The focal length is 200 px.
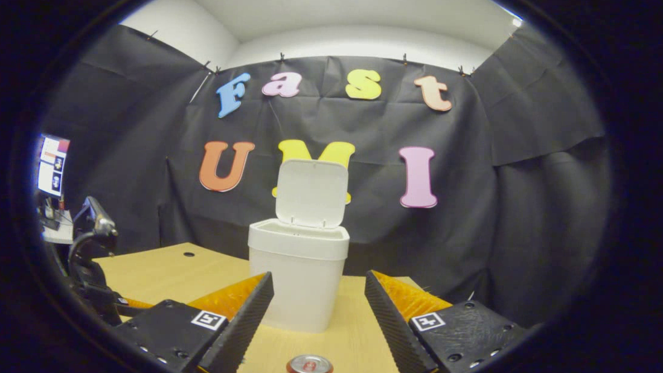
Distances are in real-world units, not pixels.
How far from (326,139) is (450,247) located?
80.8cm

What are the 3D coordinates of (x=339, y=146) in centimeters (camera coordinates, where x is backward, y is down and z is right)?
(-85.6, -20.3, 3.5)

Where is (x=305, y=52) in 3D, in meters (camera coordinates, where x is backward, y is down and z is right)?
(-1.062, -1.111, -0.174)

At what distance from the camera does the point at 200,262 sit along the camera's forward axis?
0.630m

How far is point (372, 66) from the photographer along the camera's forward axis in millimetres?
928

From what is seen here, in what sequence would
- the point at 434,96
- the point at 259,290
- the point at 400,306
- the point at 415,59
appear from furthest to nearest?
1. the point at 415,59
2. the point at 434,96
3. the point at 259,290
4. the point at 400,306

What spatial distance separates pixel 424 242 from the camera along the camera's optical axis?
2.439ft

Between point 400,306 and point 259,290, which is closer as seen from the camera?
point 400,306

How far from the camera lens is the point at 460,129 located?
765mm

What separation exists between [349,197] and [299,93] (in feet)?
2.284

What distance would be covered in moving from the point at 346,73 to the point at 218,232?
1200mm

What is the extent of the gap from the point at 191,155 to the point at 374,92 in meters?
1.087

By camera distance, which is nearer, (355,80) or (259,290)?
(259,290)

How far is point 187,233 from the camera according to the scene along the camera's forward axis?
816 millimetres

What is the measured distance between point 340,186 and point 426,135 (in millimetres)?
579

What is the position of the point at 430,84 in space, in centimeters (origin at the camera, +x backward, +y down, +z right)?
(-83.2, -65.4, 56.2)

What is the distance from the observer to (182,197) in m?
0.821

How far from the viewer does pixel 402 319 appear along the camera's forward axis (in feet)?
0.225

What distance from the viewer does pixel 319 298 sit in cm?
33.2

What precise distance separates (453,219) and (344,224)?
19.74 inches

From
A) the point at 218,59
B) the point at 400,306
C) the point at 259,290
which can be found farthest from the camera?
the point at 218,59

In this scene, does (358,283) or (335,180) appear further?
(358,283)

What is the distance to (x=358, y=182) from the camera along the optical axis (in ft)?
2.689
